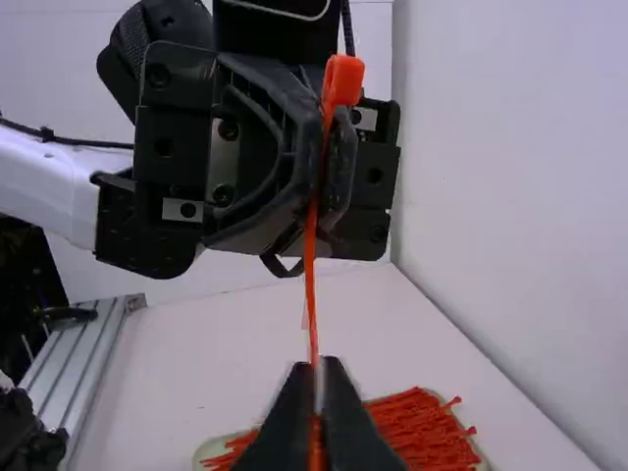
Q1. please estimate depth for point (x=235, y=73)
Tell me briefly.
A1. Estimated at 11.9 centimetres.

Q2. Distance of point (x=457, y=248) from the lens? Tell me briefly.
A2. Looks like 76.3 centimetres.

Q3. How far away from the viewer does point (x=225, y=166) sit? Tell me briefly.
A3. It's roughly 13.1 centimetres from the lens.

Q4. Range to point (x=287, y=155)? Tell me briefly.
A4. Roughly 9.0 centimetres.

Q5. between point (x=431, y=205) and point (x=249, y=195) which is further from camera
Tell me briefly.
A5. Looks like point (x=431, y=205).

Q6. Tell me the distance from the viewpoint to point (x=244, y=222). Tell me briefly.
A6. 10.9 centimetres, roughly.

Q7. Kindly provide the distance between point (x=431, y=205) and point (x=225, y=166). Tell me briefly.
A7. Just about 76.1 centimetres.

